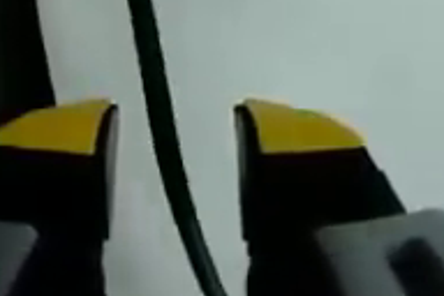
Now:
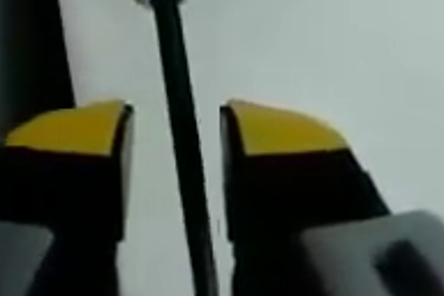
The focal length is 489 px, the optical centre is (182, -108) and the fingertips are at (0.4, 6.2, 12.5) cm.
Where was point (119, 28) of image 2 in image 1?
[92, 8]
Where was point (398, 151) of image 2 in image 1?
[385, 133]
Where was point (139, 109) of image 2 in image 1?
[122, 104]
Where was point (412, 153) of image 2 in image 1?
[400, 134]
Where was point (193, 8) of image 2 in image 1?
out of view
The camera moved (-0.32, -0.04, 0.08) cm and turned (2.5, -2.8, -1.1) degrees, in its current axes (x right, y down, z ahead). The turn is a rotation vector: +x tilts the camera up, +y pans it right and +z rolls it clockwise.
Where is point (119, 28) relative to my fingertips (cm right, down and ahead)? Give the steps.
Same point in image 1: (92, 8)
Lens distortion: small
Corrected for the turn = (92, 8) rotated by (-2.5, 2.8, 1.1) degrees = (113, 28)
Disparity in x = 113 - 119 = -6 px, too small to triangulate
Depth ≈ 23.4 cm
Right of the camera ≈ -3.1 cm
Down from the camera ≈ 6.8 cm
Offset = (right, down, depth) - fingertips = (-3.1, 6.8, 23.4) - (0.4, 6.2, 12.5) = (-3.5, 0.6, 10.9) cm
Between the fingers? no
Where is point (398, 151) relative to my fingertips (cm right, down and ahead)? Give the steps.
Same point in image 1: (385, 133)
Lens distortion: too large to triangulate
Depth ≈ 20.1 cm
Right of the camera ≈ 10.8 cm
Down from the camera ≈ 12.9 cm
Offset = (right, down, depth) - fingertips = (10.8, 12.9, 20.1) - (0.4, 6.2, 12.5) = (10.4, 6.7, 7.6) cm
Between the fingers? no
